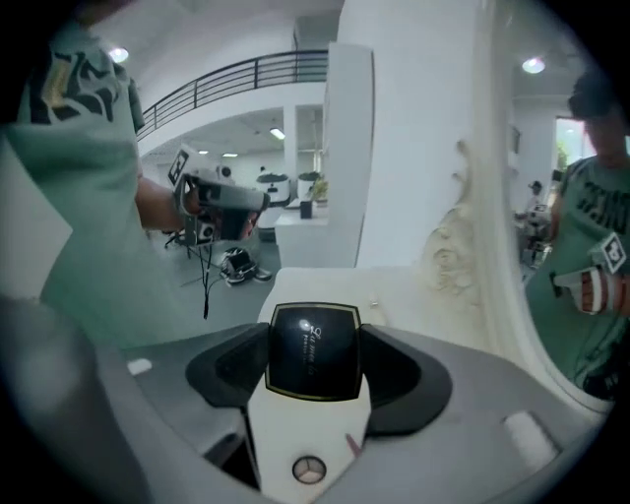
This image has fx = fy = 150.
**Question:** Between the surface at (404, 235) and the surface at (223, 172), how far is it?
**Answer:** It's about 523 mm.

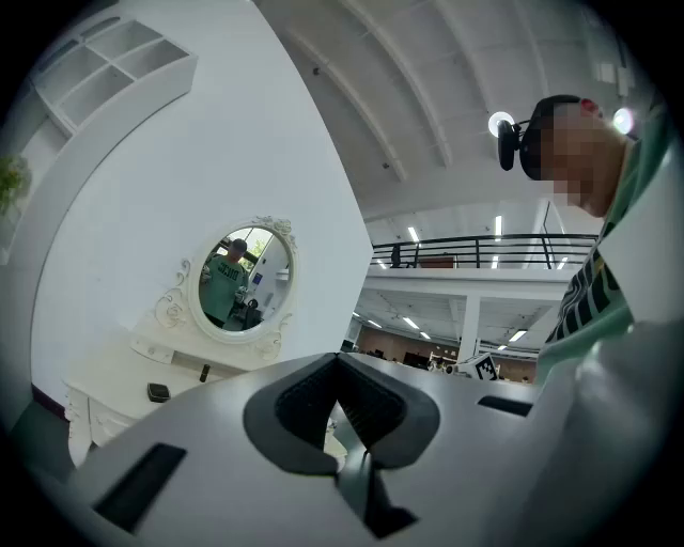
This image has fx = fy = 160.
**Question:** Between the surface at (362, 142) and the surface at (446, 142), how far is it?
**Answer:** It's about 2308 mm.

